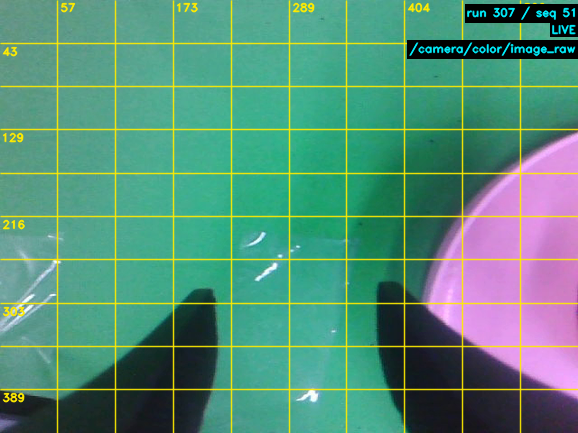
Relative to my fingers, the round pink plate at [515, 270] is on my right.
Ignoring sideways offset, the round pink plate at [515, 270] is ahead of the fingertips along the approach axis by eighty-nine millimetres.
